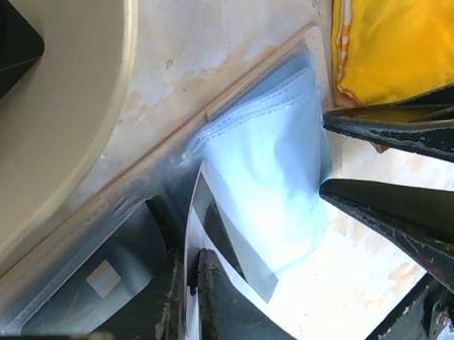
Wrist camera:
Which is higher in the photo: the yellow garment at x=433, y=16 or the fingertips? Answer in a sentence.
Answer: In the photo, the yellow garment at x=433, y=16 appears higher than the fingertips.
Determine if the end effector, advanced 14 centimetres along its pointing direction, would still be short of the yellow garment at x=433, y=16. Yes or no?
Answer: no
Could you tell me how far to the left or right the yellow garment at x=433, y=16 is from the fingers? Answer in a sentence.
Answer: With respect to the gripper tips, the lateral displacement of the yellow garment at x=433, y=16 is 0.107 metres right.
